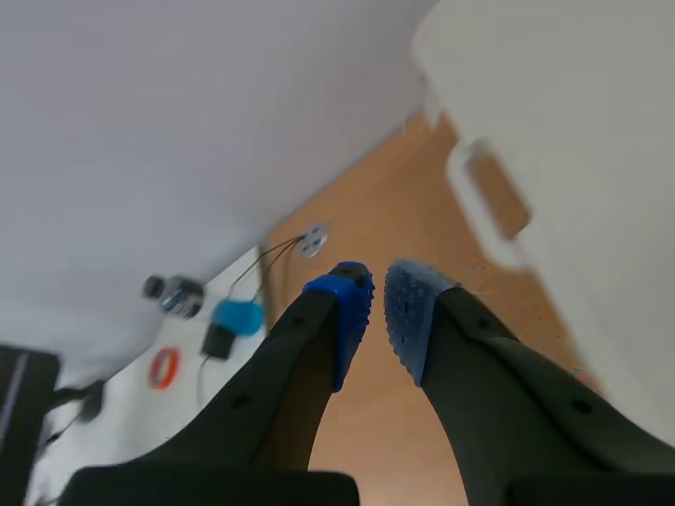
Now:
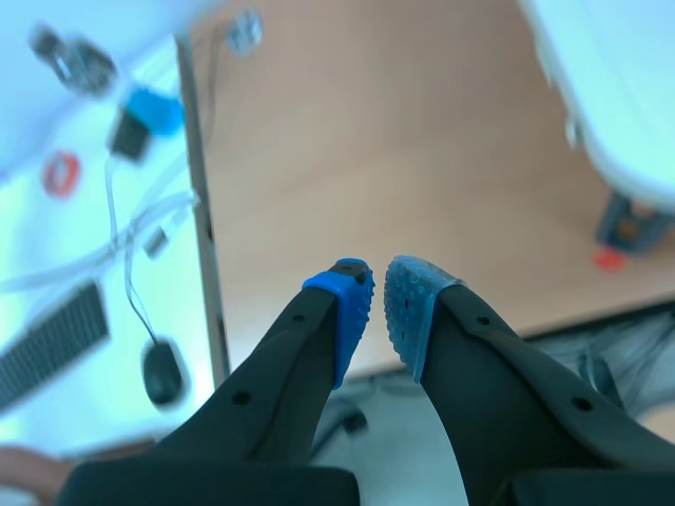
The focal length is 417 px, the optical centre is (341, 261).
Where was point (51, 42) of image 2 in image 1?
[157, 285]
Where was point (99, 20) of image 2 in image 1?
[196, 242]
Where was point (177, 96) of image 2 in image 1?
[257, 296]
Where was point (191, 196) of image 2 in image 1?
hidden
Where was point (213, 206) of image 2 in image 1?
hidden
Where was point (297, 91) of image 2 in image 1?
hidden
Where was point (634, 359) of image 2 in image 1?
out of view
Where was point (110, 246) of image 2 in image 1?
hidden
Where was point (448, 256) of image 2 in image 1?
hidden
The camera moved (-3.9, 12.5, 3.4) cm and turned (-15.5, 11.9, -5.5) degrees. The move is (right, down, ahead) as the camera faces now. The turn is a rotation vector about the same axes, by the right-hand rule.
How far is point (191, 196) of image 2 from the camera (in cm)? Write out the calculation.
Same point in image 1: hidden, so can't triangulate
Depth ≈ 67.1 cm
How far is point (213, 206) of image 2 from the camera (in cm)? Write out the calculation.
Same point in image 1: hidden, so can't triangulate
Depth ≈ 66.1 cm
